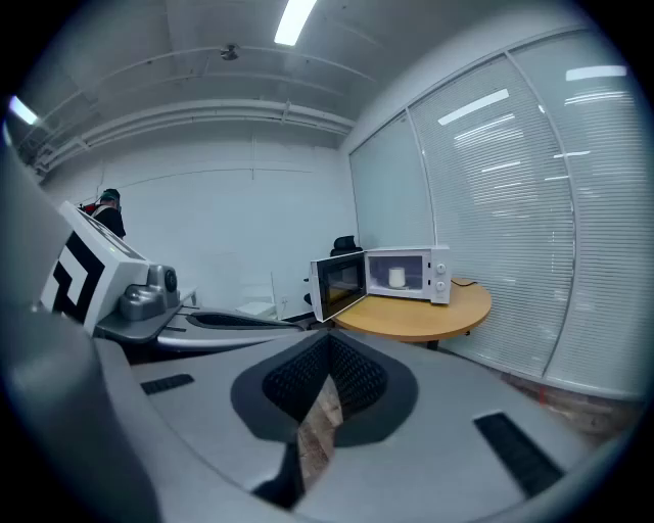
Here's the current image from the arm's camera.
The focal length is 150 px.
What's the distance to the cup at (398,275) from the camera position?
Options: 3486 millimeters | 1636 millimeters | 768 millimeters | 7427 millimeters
768 millimeters
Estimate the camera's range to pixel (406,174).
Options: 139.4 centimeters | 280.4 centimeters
139.4 centimeters
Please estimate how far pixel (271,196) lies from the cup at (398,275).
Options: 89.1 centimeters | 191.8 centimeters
191.8 centimeters
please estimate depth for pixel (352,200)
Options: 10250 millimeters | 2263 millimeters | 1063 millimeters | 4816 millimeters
2263 millimeters
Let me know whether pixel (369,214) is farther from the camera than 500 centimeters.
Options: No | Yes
No
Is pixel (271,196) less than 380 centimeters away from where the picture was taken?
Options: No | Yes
Yes
